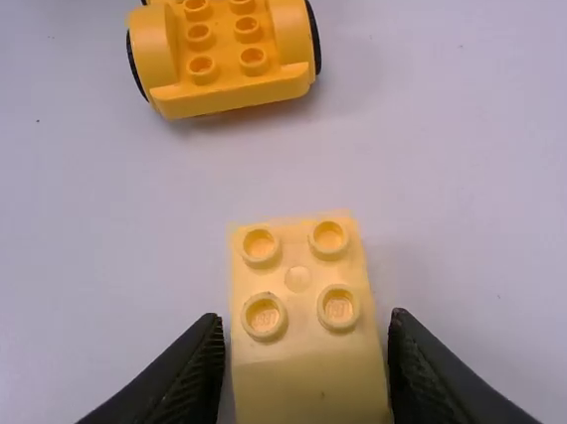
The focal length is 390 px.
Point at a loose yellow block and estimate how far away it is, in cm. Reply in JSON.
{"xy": [301, 346], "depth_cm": 8.0}
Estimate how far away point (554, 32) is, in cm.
15.5
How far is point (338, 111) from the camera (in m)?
0.139
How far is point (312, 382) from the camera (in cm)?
7.9
